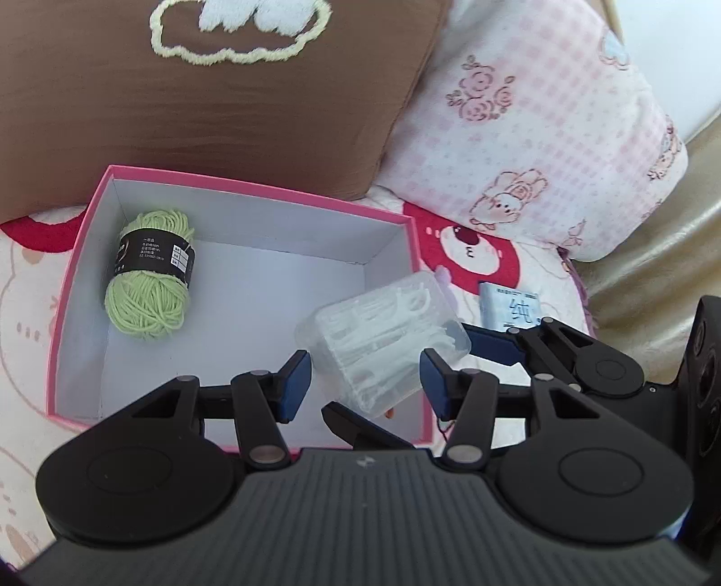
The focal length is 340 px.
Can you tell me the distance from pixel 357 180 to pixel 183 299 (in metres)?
0.24

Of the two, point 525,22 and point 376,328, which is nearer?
point 376,328

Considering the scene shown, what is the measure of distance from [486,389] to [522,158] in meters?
0.40

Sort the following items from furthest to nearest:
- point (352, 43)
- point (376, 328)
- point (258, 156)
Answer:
point (258, 156), point (352, 43), point (376, 328)

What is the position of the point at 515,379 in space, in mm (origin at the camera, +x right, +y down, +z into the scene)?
(215, 143, 426)

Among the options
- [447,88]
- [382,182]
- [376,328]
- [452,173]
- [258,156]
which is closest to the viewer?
[376,328]

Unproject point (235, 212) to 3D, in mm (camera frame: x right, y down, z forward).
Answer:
(-117, -59, 287)

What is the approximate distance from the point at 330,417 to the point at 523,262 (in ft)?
1.62

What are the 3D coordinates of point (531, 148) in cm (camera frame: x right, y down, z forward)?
(22.2, -17.2, 38.1)

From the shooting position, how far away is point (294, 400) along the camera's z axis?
108 mm

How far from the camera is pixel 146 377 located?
25.4 cm

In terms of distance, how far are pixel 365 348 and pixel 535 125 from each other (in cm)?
36.7

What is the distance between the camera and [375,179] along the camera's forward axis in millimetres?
443

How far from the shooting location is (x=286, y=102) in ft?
0.87

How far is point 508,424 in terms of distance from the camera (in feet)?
1.26

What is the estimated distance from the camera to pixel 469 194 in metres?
0.44

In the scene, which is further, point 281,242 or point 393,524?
point 281,242

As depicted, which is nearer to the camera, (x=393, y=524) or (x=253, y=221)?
(x=393, y=524)

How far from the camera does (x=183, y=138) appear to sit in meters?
0.25

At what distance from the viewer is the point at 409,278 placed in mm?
190

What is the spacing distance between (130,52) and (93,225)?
0.488 feet

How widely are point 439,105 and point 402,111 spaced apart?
48 millimetres

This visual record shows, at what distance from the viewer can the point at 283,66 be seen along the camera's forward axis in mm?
237
